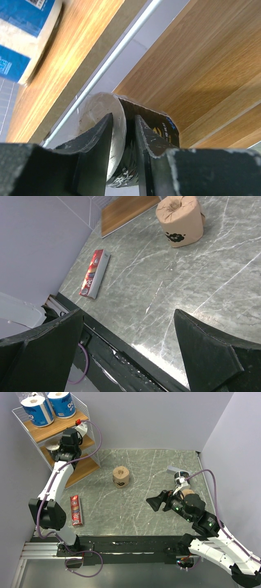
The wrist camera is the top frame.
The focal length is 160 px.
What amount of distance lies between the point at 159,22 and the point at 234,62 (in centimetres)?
34.2

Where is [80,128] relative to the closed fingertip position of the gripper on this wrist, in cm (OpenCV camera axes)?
(-5.1, 1.6, 3.4)

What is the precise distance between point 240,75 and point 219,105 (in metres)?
0.039

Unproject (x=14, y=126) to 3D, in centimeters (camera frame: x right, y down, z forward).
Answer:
(-12.3, 2.9, 16.8)

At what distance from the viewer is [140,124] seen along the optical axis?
0.114 meters

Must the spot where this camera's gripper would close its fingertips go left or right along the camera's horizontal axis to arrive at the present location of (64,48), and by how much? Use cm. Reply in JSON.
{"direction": "left", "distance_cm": 4.0}

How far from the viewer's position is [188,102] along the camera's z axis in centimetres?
21.3

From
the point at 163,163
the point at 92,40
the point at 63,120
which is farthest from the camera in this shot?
the point at 63,120

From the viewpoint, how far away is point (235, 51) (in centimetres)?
18.5

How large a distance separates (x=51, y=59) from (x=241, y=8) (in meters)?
0.224

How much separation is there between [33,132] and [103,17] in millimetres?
88

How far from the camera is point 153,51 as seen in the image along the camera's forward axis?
291mm

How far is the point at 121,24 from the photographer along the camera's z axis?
7.1cm

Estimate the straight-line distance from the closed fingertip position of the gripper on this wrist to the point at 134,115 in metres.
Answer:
0.014

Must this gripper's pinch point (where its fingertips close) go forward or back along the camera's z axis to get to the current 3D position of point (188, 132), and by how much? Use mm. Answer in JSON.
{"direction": "forward", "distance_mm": 52}

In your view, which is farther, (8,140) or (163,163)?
(8,140)

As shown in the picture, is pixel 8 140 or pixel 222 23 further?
pixel 222 23

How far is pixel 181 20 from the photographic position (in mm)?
260

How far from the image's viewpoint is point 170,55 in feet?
0.844

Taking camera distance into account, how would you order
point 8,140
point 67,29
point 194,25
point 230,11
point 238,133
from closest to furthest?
point 67,29 < point 8,140 < point 230,11 < point 194,25 < point 238,133

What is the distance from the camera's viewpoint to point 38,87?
0.459 ft

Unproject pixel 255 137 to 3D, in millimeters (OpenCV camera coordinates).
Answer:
(270, 82, 340)

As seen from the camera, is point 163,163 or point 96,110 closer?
point 163,163

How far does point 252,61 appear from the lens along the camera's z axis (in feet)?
0.554

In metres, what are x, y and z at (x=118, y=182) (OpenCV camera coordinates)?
(-0.010, 0.078, 0.148)

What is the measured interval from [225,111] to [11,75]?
8.96 inches

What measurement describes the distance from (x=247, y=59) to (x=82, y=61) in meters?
0.181
